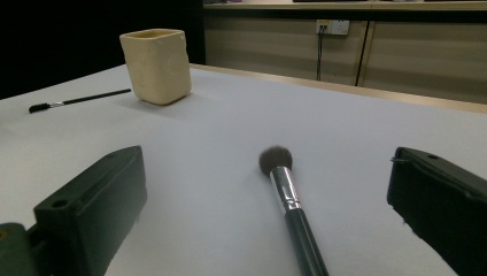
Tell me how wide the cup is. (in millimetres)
approx. 96 millimetres

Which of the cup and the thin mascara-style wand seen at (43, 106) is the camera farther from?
the thin mascara-style wand

